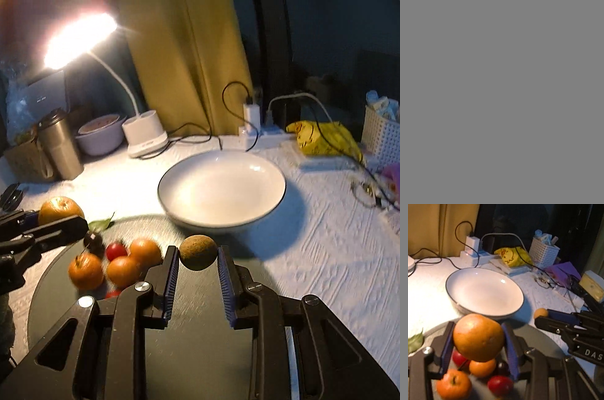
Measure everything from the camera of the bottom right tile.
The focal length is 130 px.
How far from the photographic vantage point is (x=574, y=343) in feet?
0.387

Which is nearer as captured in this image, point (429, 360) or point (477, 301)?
point (429, 360)

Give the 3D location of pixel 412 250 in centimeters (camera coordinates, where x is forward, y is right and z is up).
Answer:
(31.0, -28.4, 16.1)

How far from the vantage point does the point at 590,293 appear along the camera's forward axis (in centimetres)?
42.6

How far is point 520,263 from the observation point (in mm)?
443

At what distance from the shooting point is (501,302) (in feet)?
0.991

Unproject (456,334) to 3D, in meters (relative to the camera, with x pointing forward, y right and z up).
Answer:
(0.088, -0.035, -0.023)

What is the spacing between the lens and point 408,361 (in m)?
0.058

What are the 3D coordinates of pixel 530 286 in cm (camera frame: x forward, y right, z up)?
(41.9, 8.0, 5.0)

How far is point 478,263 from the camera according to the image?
0.415m

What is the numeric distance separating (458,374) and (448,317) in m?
0.124

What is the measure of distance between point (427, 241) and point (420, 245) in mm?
28

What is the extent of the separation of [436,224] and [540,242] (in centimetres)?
39.0

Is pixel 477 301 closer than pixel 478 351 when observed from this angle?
No

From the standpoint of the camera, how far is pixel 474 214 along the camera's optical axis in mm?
331

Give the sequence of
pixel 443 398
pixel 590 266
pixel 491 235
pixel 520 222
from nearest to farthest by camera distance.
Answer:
1. pixel 443 398
2. pixel 491 235
3. pixel 520 222
4. pixel 590 266

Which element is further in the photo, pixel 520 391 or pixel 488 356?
pixel 520 391

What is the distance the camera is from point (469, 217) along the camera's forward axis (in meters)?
0.334

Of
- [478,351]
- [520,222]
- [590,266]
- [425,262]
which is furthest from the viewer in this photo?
[590,266]

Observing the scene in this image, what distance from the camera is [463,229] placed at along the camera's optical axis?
360 mm

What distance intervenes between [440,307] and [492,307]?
110 millimetres

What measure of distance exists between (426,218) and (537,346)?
16.40 inches

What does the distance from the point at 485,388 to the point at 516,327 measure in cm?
13.8
